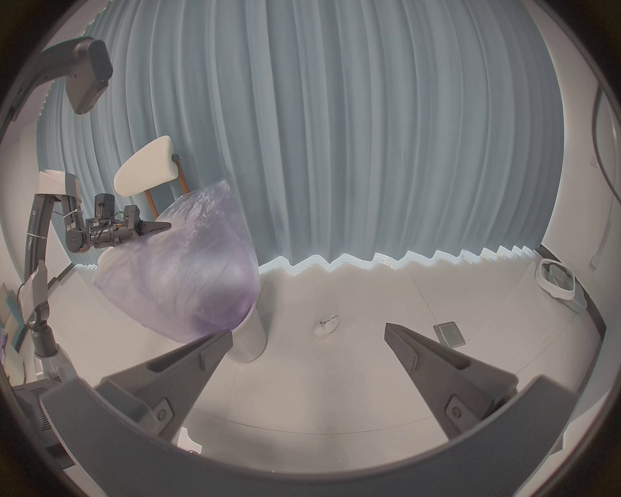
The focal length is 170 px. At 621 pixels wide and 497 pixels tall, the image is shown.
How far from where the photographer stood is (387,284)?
792 millimetres

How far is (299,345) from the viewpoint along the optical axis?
578 mm

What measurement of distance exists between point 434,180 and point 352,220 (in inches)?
18.63

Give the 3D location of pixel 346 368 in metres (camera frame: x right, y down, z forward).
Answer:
(0.124, 0.401, 0.489)

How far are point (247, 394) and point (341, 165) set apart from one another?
944 millimetres

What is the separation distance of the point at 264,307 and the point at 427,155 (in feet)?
3.376

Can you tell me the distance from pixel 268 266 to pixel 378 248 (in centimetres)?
66.3

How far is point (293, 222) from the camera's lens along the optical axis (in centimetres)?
83.0

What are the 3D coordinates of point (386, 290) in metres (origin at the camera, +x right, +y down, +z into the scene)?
(0.371, 0.200, 0.758)

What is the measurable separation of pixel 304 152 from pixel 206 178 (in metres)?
0.485

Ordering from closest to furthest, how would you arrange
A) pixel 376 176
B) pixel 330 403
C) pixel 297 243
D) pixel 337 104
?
1. pixel 330 403
2. pixel 337 104
3. pixel 376 176
4. pixel 297 243

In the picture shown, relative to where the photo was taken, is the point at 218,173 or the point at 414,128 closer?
the point at 414,128

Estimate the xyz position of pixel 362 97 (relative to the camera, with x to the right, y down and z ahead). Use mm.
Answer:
(202, -592, 504)

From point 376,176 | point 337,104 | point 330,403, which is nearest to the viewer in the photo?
point 330,403

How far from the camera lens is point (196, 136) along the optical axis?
0.582 meters

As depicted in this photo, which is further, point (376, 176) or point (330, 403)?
point (376, 176)

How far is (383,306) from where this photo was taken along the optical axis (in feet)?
2.255

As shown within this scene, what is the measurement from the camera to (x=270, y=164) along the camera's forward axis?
2.314ft

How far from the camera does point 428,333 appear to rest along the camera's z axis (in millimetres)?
544

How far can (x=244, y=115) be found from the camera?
562 mm

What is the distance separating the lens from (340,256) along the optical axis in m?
1.013

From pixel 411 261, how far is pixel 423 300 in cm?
29.9

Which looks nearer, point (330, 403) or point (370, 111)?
point (330, 403)
